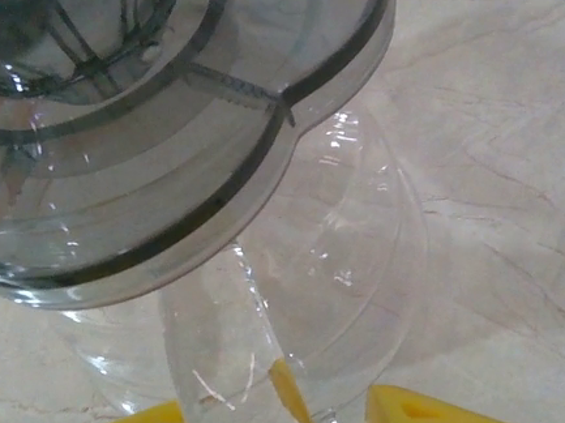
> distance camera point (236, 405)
14.4 cm
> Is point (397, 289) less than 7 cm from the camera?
No
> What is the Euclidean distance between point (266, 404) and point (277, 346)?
1.6 cm
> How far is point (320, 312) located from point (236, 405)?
3.5 cm
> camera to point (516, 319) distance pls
13.9 cm
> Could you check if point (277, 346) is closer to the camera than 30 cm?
Yes
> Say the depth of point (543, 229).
14.9 cm
